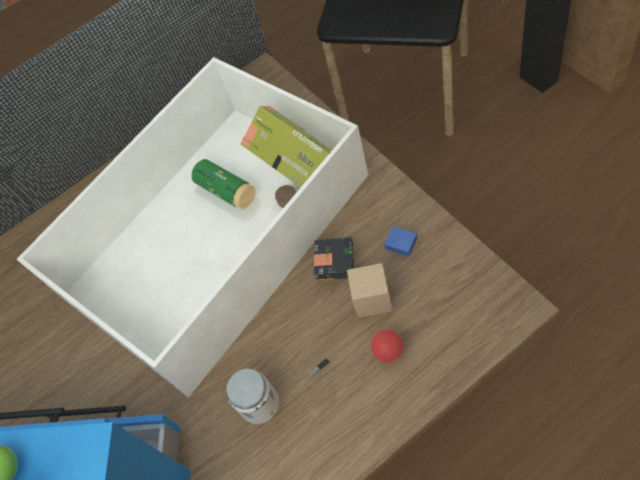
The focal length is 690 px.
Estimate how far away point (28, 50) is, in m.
3.117
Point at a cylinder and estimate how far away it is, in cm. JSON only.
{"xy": [284, 195], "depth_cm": 149.4}
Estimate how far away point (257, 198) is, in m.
1.530
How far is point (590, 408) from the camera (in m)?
1.902
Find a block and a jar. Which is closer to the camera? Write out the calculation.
Block: pixel (400, 241), depth ≈ 138.6 cm
Jar: pixel (252, 396), depth ≈ 119.8 cm
Comparison: 119.8 < 138.6
Answer: jar
